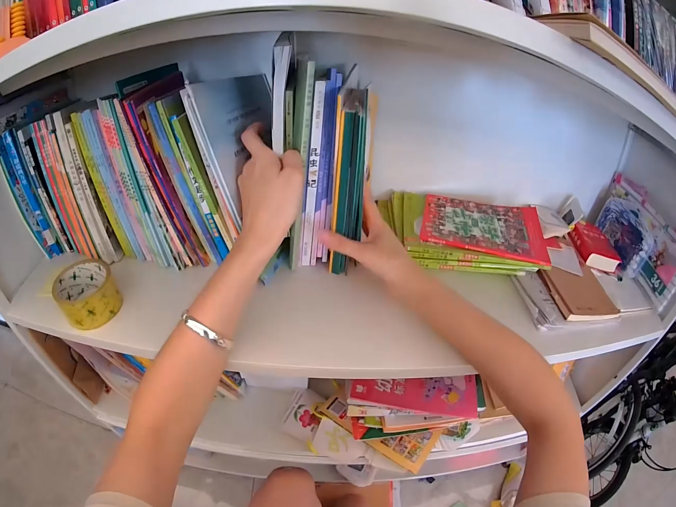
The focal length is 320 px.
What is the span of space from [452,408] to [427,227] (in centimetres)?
28.0

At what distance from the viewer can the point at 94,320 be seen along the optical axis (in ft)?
0.94

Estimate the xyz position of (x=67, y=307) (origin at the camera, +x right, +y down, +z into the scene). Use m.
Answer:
(-0.314, 0.063, 0.264)

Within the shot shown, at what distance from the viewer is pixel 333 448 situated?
1.616 ft

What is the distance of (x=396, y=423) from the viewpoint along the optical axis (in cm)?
44.1

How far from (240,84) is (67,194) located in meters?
0.29

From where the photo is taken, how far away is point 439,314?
32.7 centimetres

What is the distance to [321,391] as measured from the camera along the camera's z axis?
580 millimetres

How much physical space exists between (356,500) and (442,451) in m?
0.32

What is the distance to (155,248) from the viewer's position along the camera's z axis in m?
0.37

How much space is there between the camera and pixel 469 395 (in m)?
0.44

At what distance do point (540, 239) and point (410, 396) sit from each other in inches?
12.38

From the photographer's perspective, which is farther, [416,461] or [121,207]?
[416,461]

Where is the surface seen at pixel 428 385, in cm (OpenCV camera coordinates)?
(14.7, 20.4, 44.9)

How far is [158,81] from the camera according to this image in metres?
0.31

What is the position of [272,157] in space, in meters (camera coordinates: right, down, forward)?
(-0.063, -0.095, 0.297)

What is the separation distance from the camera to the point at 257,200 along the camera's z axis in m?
0.28

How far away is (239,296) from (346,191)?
0.16m

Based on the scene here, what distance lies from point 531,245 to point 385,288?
9.87 inches
